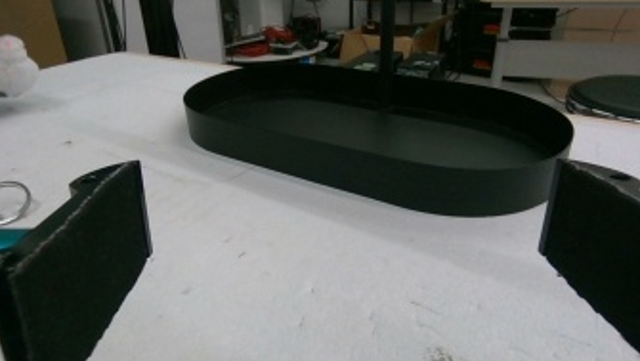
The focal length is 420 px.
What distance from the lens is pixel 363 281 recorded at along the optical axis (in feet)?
0.62

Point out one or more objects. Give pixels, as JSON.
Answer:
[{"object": "black tray", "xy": [392, 148]}]

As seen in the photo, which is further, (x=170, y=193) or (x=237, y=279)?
(x=170, y=193)

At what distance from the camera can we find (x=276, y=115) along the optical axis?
14.69 inches

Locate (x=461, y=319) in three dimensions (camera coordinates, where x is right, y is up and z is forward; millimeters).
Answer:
(55, -55, 169)

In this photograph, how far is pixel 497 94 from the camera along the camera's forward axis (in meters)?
0.33

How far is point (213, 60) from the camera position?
2522mm

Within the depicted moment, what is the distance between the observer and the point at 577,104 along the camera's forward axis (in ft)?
3.19

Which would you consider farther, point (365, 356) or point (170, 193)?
point (170, 193)

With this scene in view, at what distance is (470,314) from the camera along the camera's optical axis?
0.17 m

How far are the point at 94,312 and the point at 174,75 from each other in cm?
48.7

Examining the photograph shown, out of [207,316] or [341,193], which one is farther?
[341,193]

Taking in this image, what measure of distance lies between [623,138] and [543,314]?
0.21m

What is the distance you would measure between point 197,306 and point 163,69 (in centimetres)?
43.9

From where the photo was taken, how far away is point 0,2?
1544 mm

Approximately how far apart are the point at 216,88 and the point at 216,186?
0.522 feet

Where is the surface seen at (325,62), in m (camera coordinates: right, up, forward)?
(0.040, 0.902, 3.123)

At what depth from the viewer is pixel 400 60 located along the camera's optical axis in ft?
5.93
